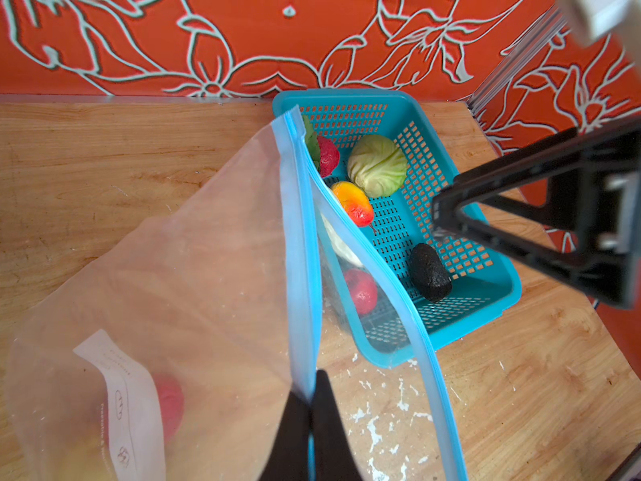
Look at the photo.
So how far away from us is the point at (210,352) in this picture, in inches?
12.6 inches.
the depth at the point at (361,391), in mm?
363 millimetres.
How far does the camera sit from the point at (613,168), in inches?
4.1 inches.
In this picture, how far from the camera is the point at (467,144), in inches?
25.7 inches.
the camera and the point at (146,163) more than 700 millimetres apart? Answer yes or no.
No.
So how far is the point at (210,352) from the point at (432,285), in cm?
31.5 centimetres.
